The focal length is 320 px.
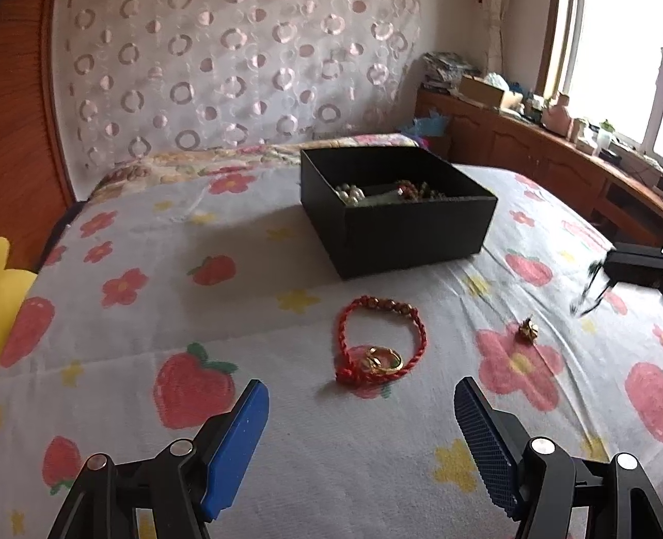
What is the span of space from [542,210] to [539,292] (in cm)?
20.0

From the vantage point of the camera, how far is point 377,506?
10.6 centimetres

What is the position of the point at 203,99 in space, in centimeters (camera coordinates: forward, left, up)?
(164.4, 80.4, 105.2)

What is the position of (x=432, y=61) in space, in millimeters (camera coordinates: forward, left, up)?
(1799, -654, 1484)

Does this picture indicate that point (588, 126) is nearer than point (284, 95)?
Yes

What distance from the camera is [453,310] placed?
201 millimetres

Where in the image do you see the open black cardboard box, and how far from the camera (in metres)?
(405,239), 0.214 metres

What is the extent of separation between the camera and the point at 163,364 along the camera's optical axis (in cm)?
16.1

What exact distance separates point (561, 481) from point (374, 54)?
2.258 m

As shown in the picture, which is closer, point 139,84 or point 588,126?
point 588,126

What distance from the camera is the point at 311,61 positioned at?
170.4 centimetres

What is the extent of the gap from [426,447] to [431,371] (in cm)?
4.6

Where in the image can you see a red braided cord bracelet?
[380, 334]

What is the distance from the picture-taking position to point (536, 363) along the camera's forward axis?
16.5 cm

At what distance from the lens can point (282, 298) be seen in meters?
0.206

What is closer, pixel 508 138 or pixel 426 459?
pixel 426 459

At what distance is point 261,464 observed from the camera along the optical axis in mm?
121

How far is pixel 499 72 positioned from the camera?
1621mm

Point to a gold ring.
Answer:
[381, 359]

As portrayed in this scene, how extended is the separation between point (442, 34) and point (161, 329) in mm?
2500
